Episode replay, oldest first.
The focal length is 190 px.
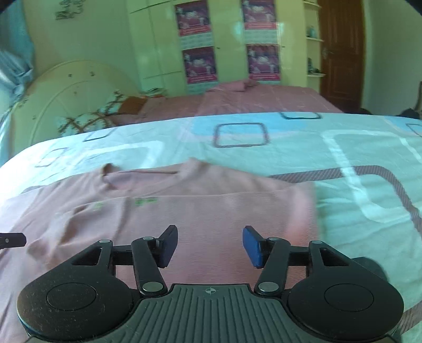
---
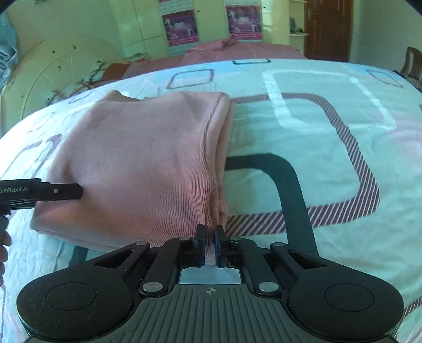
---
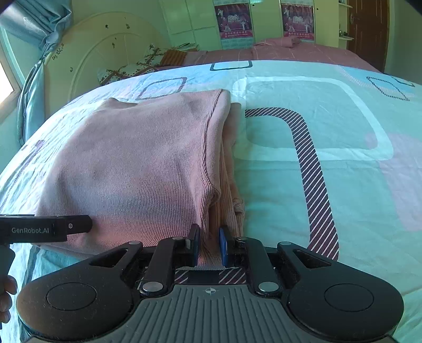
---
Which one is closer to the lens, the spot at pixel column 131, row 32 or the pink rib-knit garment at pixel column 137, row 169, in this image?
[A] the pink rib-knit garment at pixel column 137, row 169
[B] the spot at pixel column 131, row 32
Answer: A
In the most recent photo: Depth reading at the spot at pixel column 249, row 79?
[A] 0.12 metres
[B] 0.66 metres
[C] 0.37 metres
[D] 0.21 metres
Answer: C
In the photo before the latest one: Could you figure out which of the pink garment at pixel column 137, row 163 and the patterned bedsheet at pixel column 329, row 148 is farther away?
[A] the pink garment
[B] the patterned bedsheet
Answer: B
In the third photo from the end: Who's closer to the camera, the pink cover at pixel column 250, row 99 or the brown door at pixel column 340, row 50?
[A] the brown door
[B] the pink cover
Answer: B
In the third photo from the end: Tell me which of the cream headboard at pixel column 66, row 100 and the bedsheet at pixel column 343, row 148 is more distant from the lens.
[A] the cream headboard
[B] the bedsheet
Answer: A
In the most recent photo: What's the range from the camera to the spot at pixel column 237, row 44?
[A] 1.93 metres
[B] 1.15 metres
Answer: A
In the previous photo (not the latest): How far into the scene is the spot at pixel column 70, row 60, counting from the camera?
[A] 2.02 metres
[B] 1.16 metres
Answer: B
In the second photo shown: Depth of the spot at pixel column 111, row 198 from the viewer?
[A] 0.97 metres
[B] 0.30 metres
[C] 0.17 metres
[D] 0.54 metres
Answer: C
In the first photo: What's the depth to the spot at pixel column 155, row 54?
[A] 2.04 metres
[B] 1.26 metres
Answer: A
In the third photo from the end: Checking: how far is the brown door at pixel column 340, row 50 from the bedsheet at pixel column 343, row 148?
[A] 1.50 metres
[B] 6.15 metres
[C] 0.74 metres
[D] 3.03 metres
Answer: D
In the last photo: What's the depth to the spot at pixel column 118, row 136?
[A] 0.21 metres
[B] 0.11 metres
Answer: A
